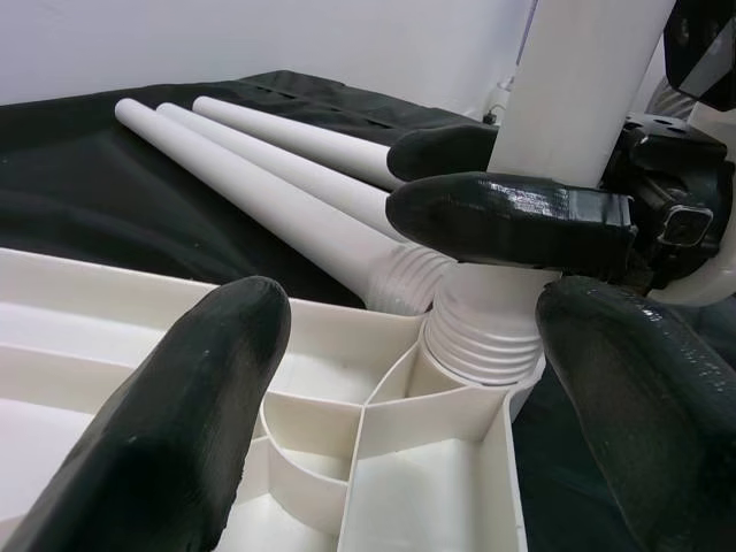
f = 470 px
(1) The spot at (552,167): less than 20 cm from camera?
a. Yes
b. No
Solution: a
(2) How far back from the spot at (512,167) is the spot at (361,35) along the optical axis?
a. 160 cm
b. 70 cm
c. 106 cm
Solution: b
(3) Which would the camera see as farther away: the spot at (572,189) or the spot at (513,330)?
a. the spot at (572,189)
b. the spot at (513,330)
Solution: b
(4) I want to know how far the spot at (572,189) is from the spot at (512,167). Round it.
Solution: 2 cm
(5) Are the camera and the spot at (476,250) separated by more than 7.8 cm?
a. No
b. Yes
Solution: b
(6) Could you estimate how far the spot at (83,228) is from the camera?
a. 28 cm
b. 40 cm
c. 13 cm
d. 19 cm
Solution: a
